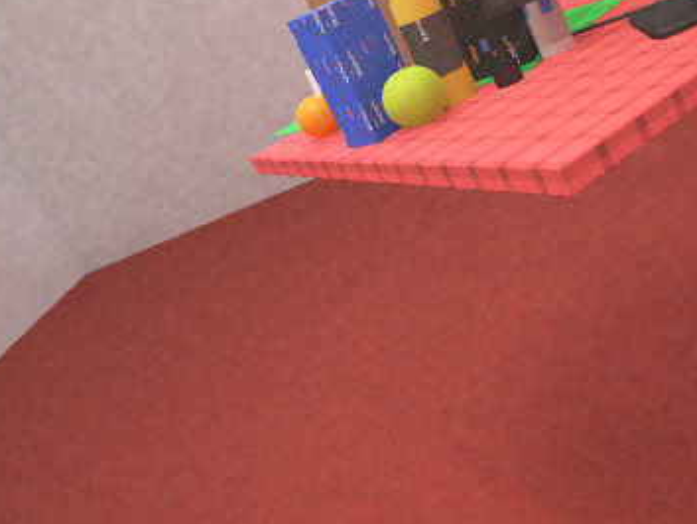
How far does the box at pixel (x=351, y=64) lie from the point of view of this shot? Reply in plain English.
Along the camera's viewing axis, the box at pixel (x=351, y=64) is 98.8 centimetres out.
Report the point-to-point distance between the box at pixel (x=351, y=64) and the bottle at pixel (x=422, y=18). Reply in plain English.
From the box at pixel (x=351, y=64) to the bottle at pixel (x=422, y=18) it is 10.2 centimetres.
depth of the bottle at pixel (x=422, y=18)
Reply in plain English.
Relative to the camera, the bottle at pixel (x=422, y=18) sits at a depth of 97.5 centimetres.
How far is the spot at (x=570, y=6) from me, looking through this camera? Reply in plain English.
The image puts the spot at (x=570, y=6) at a depth of 131.1 centimetres.
Quick check: how far is the spot at (x=499, y=54) from the spot at (x=390, y=52)? Reply in plain English.
The 3D distance between the spot at (x=499, y=54) and the spot at (x=390, y=52) comes to 14.6 centimetres.
Where along the depth axis is the spot at (x=573, y=432), counting from the camera? Reply in plain English.
The spot at (x=573, y=432) appears at a camera distance of 164.7 centimetres.
